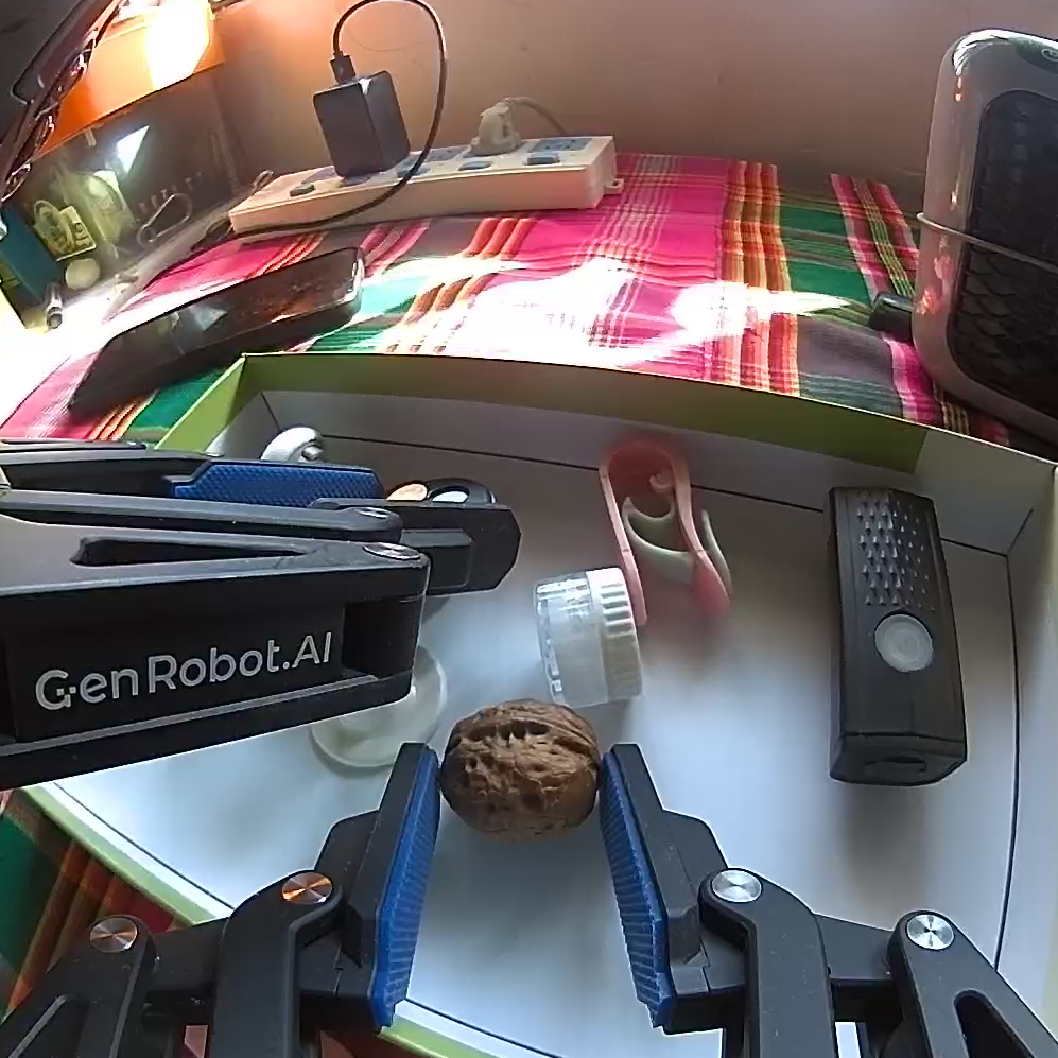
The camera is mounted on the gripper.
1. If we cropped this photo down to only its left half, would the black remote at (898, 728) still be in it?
no
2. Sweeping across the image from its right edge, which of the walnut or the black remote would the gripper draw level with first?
the black remote
